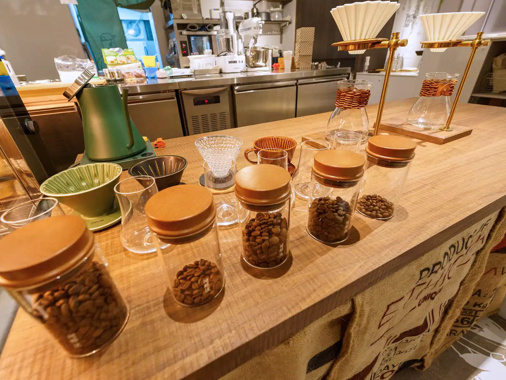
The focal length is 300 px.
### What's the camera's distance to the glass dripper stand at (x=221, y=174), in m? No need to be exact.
About 0.51 metres.

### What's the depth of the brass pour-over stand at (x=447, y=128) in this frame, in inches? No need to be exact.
About 29 inches.

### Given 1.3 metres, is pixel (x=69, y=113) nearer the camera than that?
Yes.

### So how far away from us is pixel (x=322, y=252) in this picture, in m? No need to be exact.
About 0.39 metres.

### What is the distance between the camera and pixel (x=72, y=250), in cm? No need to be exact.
About 26 centimetres.

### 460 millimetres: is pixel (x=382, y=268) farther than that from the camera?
No.

